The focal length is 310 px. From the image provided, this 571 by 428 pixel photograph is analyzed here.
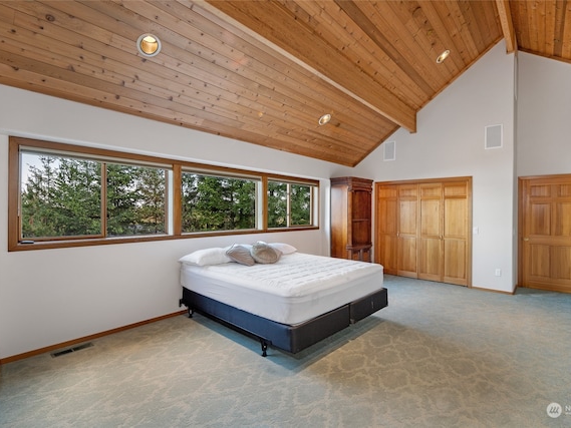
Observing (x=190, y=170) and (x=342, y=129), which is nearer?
(x=190, y=170)

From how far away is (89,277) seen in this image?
3.39 meters

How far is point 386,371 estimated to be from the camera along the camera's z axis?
2609mm

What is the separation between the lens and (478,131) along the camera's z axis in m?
5.23

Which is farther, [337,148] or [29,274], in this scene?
[337,148]

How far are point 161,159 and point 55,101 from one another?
1208 mm

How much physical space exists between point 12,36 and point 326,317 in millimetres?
3457

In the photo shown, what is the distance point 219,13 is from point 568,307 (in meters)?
5.67

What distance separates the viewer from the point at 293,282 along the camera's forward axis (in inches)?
118

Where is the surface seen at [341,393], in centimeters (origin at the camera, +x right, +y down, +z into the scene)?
(43, 136, 232)

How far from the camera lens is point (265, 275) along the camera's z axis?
3354 mm

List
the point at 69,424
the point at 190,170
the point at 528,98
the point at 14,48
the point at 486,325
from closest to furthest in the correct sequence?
the point at 69,424 → the point at 14,48 → the point at 486,325 → the point at 190,170 → the point at 528,98

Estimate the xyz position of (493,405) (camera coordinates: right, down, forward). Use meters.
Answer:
(1.47, 1.36, 2.11)

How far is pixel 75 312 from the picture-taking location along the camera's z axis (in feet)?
10.8

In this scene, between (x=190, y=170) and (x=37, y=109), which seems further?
(x=190, y=170)

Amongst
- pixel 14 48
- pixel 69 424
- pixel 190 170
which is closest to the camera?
pixel 69 424

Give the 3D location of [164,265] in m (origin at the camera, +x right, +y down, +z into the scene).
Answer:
(-1.54, 0.65, 4.02)

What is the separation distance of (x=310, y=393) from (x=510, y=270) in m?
4.32

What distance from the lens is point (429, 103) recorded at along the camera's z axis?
19.1 ft

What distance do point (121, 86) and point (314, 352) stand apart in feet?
10.6

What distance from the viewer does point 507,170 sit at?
4.90 m

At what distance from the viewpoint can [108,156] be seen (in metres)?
3.56

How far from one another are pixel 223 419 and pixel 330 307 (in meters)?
1.40
